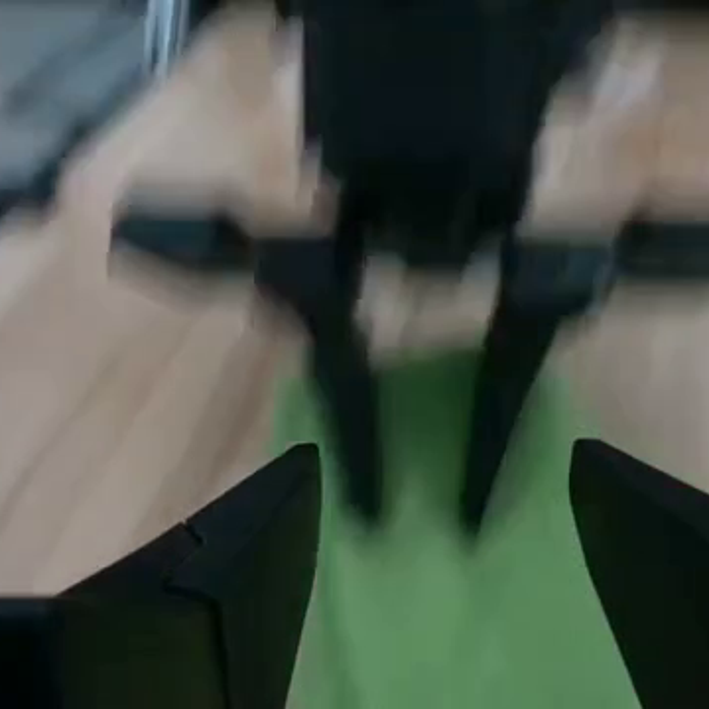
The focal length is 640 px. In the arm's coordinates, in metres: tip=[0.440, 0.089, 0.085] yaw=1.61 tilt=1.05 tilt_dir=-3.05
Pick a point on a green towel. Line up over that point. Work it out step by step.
Green towel: pixel (451, 621)
Spot straight below the gripper: (451, 638)
Offset right in the image ≈ 0.001 m
Offset up in the image ≈ 0.005 m
Image right, in the arm's axes = (cos(yaw), sin(yaw)) = (cos(1.61), sin(1.61)) = (-0.039, 0.999)
Image up, in the arm's axes = (-sin(yaw), cos(yaw)) = (-0.999, -0.039)
Move = offset right · image right + offset up · image up = 0.001 · (-0.039, 0.999) + 0.005 · (-0.999, -0.039) = (-0.005, 0.001) m
Target = tip + move = (0.440, 0.089) + (-0.005, 0.001) = (0.435, 0.090) m
Length of the move = √((-0.005)² + 0.001²) = 0.005 m
Lined up before the move (within 0.02 m)? 0.005 < 0.02, so yes
